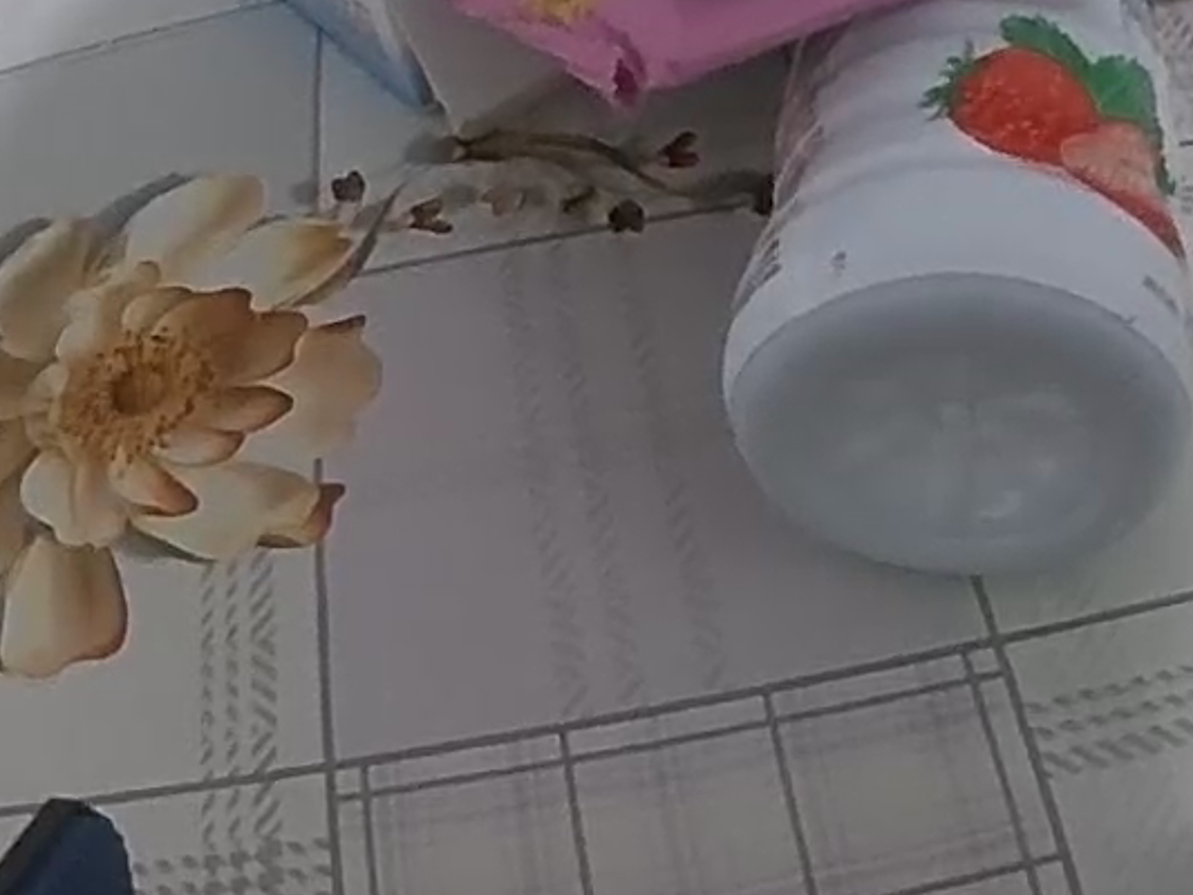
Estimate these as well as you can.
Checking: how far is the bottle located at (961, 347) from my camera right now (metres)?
~0.165 metres

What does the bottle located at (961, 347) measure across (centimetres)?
~5.8 centimetres

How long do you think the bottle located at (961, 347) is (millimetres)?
~82 millimetres

